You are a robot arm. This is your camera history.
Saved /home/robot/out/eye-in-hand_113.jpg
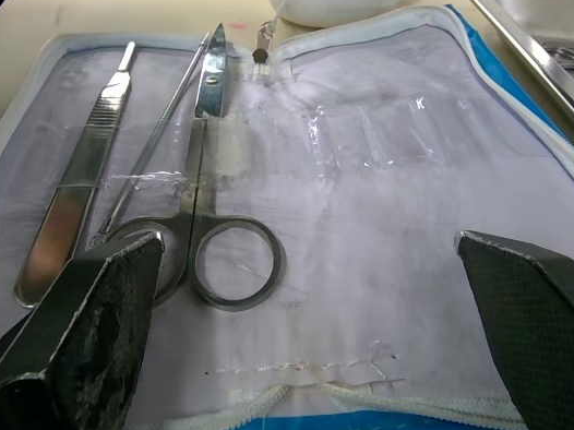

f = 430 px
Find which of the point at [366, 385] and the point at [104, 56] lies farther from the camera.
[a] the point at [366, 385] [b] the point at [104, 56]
b
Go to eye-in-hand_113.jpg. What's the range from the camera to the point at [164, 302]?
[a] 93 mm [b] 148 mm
a
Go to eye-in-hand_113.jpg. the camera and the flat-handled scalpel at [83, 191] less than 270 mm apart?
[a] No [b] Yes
b
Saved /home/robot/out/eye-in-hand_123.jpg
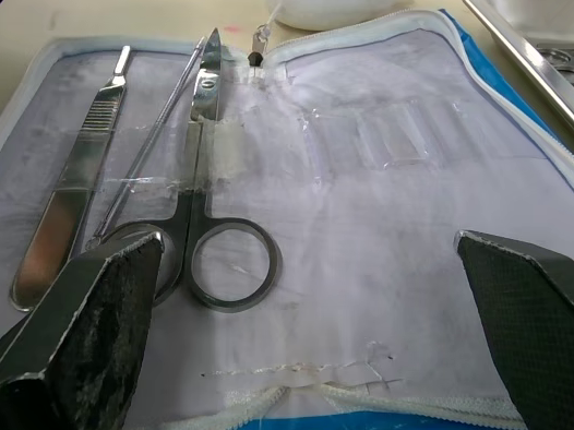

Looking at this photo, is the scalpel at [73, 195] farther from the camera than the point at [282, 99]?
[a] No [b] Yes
a
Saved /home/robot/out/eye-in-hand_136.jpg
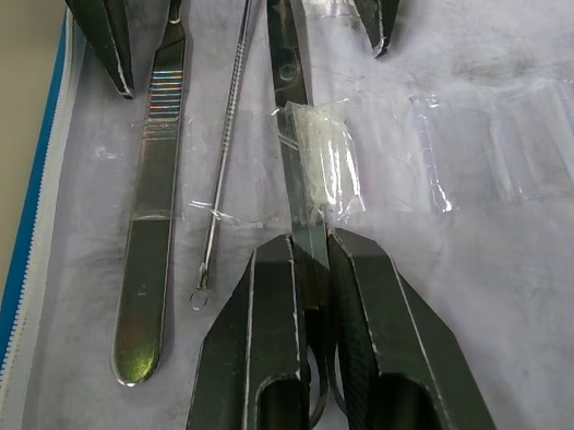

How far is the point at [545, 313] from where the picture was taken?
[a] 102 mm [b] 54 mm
a
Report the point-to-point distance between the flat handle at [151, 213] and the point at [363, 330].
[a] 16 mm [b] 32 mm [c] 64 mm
c
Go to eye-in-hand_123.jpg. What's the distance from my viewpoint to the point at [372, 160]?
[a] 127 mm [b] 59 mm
a
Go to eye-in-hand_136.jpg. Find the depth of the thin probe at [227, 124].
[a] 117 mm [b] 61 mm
a
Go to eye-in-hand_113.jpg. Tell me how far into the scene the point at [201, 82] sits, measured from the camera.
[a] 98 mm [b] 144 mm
b
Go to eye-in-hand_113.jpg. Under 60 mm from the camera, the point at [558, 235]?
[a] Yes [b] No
b
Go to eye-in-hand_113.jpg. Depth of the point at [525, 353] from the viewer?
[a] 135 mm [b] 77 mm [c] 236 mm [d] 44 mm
b
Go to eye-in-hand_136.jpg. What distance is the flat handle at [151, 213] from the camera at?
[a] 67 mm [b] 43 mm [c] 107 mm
c
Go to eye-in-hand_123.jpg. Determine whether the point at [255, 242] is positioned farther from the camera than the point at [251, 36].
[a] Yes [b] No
b
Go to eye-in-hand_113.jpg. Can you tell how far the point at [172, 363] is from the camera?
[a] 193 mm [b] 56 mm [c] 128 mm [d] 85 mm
d
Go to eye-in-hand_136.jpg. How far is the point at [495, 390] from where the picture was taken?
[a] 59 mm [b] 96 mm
b
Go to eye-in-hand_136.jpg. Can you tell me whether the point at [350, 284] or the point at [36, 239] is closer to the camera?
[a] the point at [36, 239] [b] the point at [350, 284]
b
